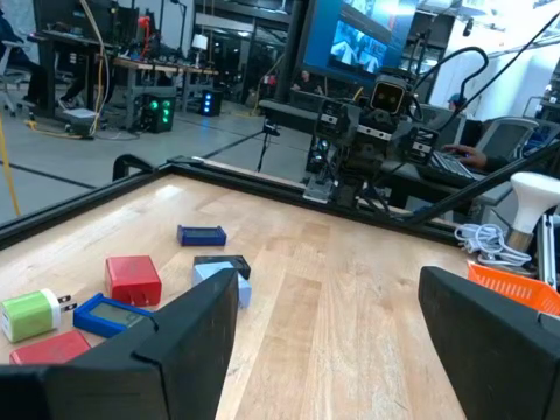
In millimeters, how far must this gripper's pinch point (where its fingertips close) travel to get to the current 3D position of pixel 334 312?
342

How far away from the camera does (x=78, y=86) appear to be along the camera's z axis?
3.89 meters

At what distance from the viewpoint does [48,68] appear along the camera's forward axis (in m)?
3.67

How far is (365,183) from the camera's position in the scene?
30.37 inches

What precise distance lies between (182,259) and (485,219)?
27.55 inches

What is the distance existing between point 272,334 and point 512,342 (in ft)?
1.08

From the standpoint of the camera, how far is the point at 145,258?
0.41 metres

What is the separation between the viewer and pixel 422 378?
35.7 centimetres

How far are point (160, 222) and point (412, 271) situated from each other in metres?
0.39

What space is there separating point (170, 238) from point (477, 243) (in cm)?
53.9

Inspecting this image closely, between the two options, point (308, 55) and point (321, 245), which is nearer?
point (321, 245)

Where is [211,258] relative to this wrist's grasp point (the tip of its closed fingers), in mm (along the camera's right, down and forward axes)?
(-92, 35, 328)

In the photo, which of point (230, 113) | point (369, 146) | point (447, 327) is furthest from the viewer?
point (230, 113)

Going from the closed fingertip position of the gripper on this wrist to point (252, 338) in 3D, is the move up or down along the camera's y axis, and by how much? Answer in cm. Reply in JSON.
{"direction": "down", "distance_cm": 10.5}

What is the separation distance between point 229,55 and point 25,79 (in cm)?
224.4

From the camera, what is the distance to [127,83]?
13.758ft

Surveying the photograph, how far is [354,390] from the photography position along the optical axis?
32.6cm

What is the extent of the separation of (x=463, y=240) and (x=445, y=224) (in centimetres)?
7.1

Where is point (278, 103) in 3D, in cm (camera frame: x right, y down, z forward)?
(-0.5, -35.0, 124.6)

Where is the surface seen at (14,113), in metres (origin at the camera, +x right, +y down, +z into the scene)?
(-2.702, -0.979, 3.911)

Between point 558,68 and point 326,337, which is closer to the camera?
point 326,337

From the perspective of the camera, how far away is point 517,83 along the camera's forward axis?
3851 mm

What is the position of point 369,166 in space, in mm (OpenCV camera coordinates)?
(171, -83, 718)

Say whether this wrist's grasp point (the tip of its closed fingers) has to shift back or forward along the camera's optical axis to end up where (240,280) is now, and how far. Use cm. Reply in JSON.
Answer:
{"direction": "forward", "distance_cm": 29.7}

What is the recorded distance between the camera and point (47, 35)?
3560 millimetres

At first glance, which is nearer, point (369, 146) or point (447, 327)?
point (447, 327)

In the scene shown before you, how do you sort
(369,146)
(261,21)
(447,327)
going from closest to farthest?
(447,327), (369,146), (261,21)
